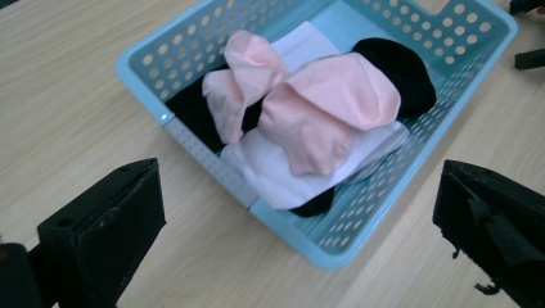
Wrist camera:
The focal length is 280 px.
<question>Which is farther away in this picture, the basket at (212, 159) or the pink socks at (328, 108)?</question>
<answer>The pink socks</answer>
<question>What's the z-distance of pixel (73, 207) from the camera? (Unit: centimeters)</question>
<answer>6.3 centimeters</answer>
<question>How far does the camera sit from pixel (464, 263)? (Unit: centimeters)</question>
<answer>26.0 centimeters</answer>
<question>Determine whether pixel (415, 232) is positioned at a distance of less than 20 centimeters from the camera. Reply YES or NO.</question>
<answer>NO</answer>
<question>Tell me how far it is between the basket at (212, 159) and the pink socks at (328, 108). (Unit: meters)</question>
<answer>0.105 meters</answer>
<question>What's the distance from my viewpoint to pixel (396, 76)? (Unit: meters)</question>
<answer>0.296 meters</answer>
